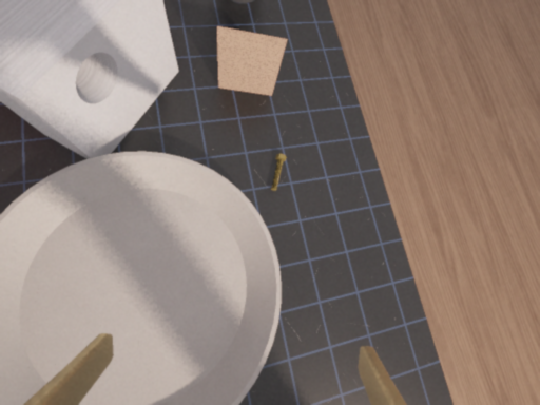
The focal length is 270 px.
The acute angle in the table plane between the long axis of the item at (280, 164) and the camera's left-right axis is 78 degrees.
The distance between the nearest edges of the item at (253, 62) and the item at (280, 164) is 7 cm.
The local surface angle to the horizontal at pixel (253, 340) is 41 degrees.
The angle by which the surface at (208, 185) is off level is 41 degrees.
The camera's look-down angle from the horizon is 73 degrees.
